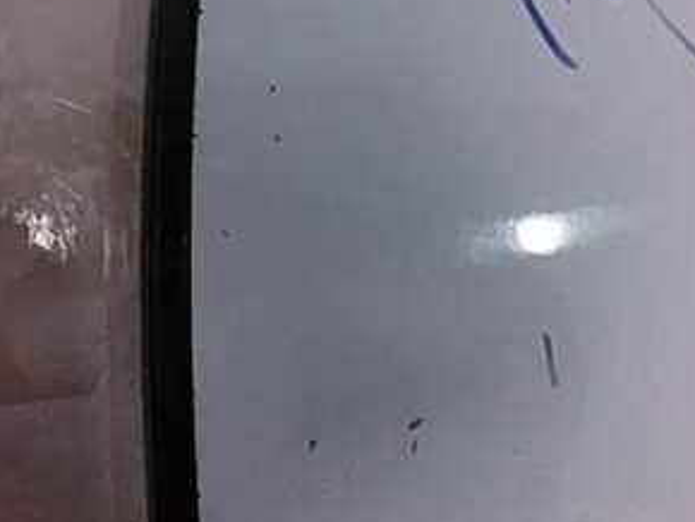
Query: Which is nearer to us in this shot, pixel 353,518 or pixel 686,369?
Result: Pixel 353,518.
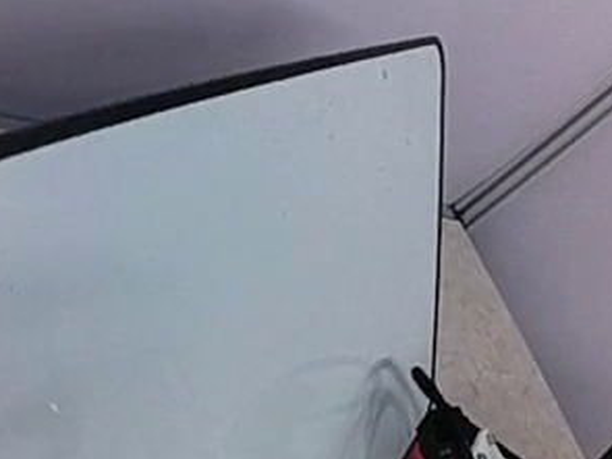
Query: Which is nearer to us in this shot, pixel 289,306 or pixel 594,422?
Result: Pixel 289,306.
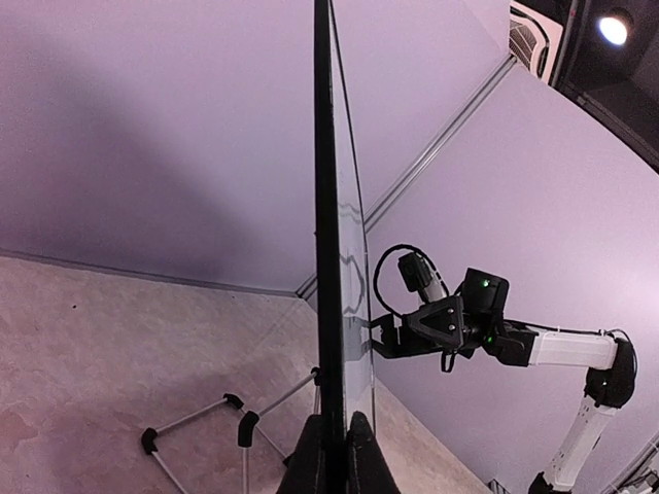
Query: Which is nearer to us in this shot, pixel 460,154 or pixel 337,383?
Result: Pixel 337,383.
